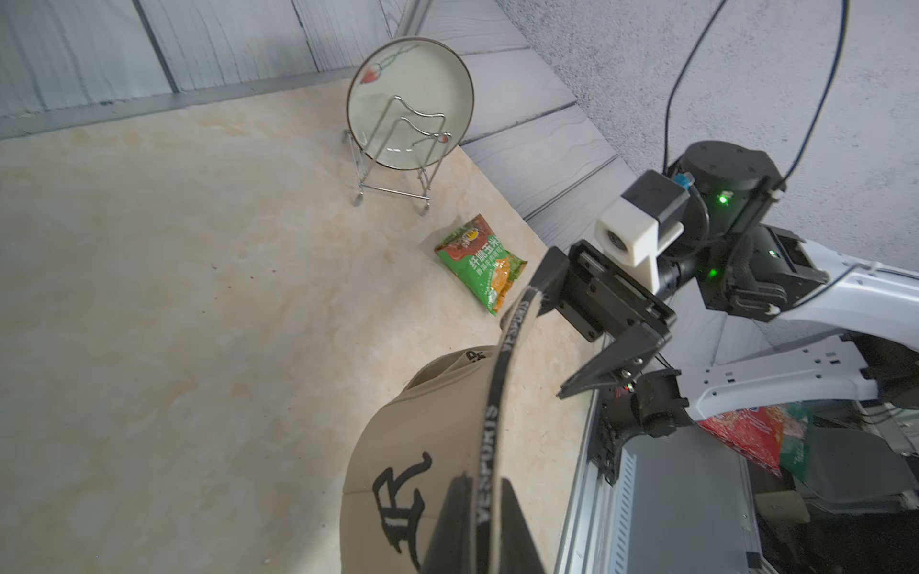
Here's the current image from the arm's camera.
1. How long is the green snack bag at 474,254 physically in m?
0.128
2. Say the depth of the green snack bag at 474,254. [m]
0.506
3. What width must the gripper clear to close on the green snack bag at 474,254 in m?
0.089
